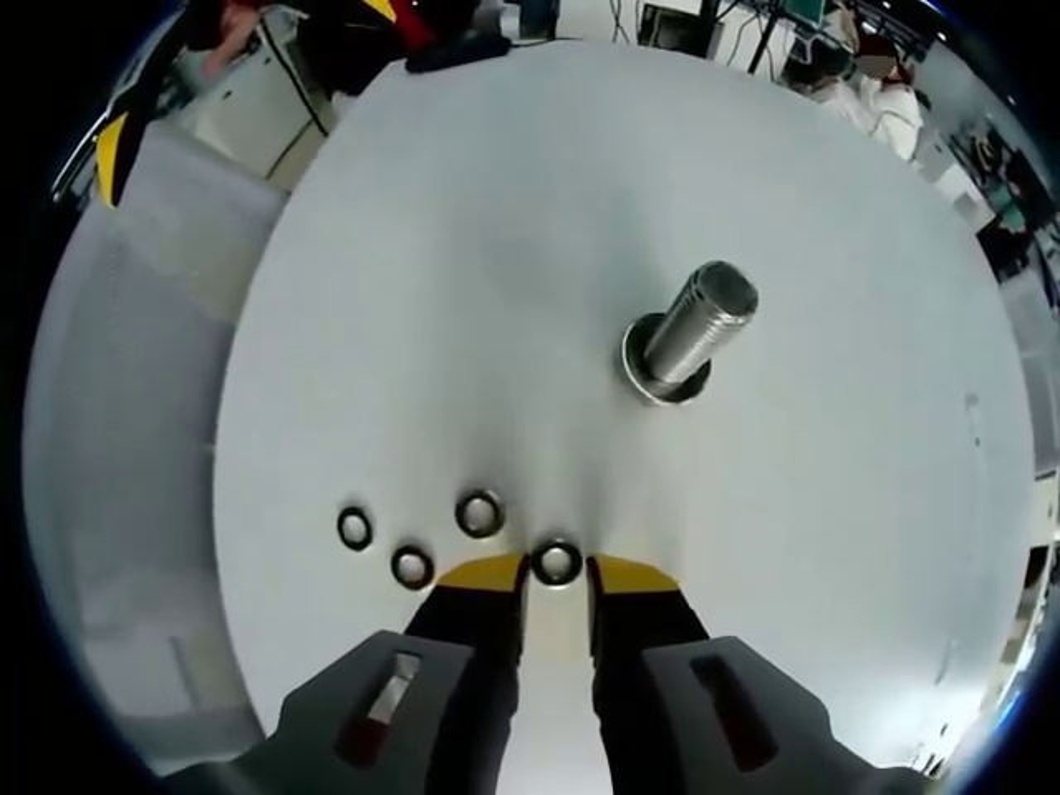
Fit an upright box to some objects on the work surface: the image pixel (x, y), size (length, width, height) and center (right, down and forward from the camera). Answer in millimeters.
silver metal bolt: [666, 358], [33, 24, 66], [46, -17, 106] mm

